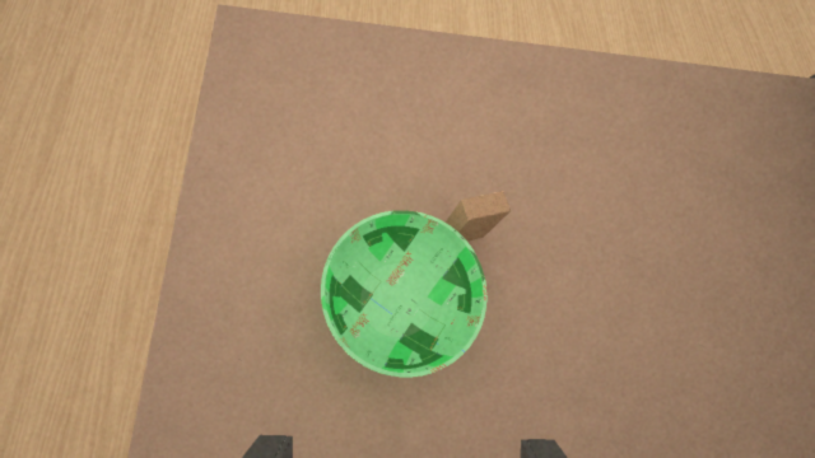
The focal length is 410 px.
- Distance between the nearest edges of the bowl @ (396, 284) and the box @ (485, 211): 0.5cm
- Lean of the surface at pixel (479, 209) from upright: 89°
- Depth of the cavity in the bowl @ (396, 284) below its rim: 5.2cm
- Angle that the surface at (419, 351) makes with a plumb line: 46°
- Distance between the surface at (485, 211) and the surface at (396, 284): 11.1cm
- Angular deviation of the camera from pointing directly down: 22°
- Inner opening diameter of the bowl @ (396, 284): 13.4cm
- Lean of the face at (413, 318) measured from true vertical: 90°
